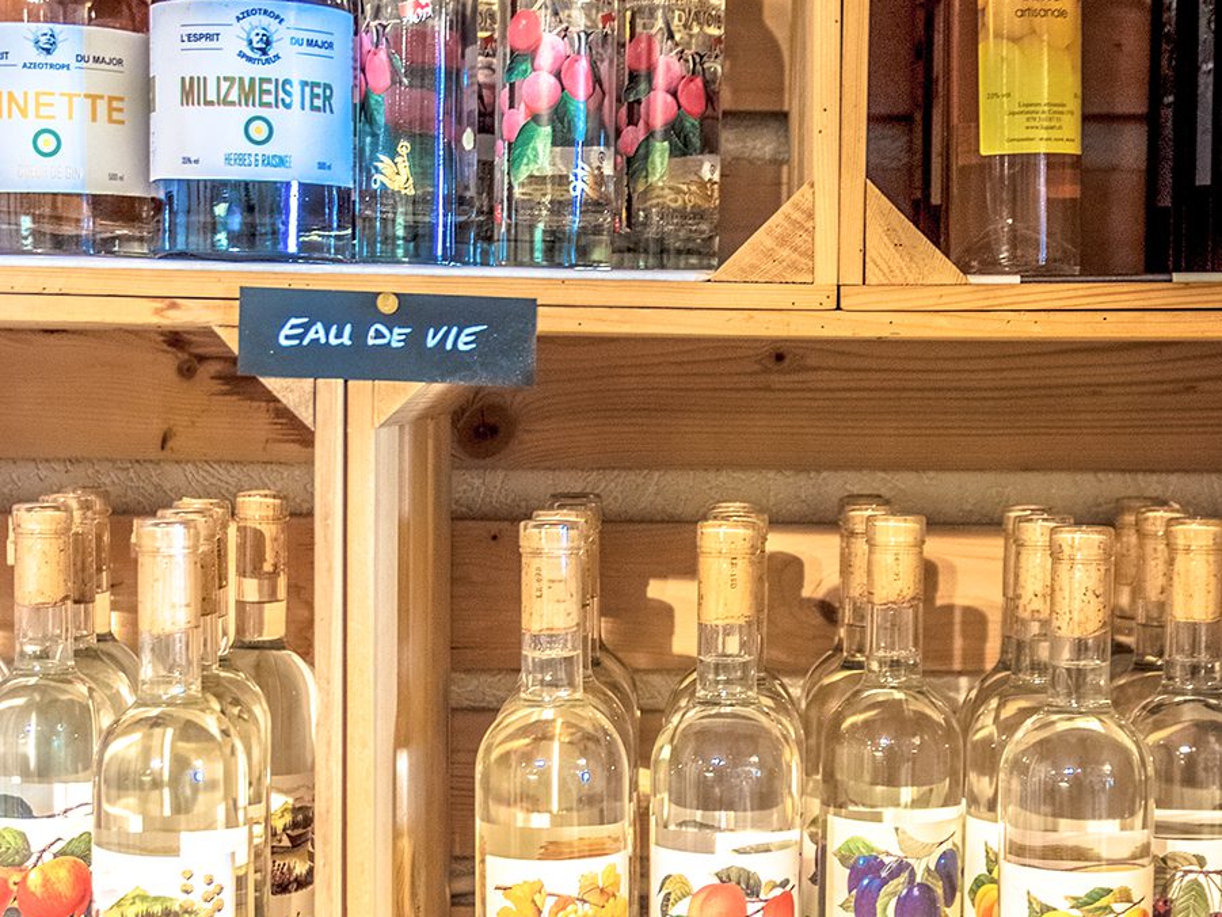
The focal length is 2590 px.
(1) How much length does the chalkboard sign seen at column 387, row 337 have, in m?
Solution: 0.125
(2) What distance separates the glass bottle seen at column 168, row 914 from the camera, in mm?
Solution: 1114
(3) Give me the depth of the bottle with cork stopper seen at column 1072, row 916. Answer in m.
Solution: 1.109
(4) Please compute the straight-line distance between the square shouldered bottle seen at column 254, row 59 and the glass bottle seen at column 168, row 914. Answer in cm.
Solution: 37.0
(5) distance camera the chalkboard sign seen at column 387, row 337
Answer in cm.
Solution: 110.8
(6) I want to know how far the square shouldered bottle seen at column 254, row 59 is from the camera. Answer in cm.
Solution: 111.4
